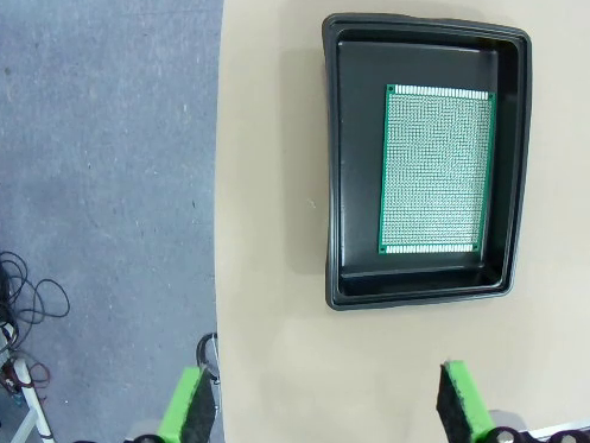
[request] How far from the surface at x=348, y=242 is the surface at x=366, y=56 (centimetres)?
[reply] About 12.9 cm.
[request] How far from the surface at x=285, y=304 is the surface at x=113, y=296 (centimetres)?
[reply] About 114.1 cm.
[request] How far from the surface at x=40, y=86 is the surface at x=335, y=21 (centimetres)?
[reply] About 117.9 cm.
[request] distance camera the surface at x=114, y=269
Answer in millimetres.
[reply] 1254 mm, roughly.
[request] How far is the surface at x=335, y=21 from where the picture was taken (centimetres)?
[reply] I'd estimate 22.8 cm.
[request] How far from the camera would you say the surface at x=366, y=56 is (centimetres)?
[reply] Around 26.2 cm.
